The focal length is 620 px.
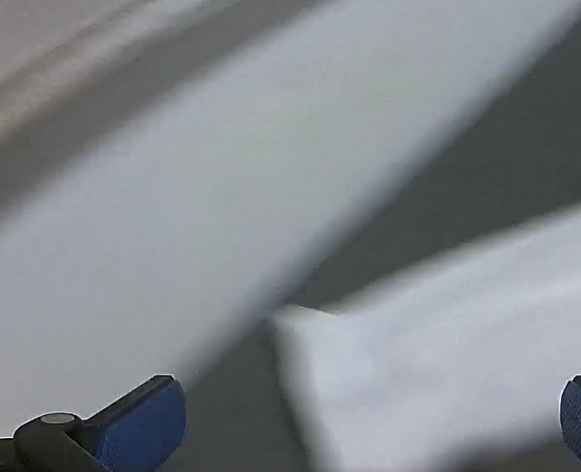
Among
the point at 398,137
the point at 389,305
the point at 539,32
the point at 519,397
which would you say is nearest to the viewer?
the point at 519,397

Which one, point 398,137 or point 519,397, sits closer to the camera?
point 519,397

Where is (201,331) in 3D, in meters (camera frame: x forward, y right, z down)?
(0.272, -0.040, 0.042)

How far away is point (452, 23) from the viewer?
326mm

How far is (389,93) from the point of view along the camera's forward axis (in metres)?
0.306

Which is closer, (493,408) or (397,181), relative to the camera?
(493,408)

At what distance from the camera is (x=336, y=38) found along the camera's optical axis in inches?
10.88

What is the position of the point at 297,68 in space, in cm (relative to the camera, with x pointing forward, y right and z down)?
(26.9, 0.2, -7.5)

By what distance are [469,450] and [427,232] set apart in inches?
4.69

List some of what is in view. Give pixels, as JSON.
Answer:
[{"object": "pale wall", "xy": [142, 223]}]

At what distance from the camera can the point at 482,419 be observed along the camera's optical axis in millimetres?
196

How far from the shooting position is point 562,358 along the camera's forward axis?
0.200 metres

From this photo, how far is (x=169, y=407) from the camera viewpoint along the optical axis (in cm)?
13.2

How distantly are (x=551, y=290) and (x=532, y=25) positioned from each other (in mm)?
249

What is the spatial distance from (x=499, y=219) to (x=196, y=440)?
0.541 ft

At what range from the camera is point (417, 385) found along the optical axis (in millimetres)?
218

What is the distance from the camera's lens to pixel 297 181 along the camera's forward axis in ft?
0.939

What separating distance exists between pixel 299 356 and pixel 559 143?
17.5 centimetres
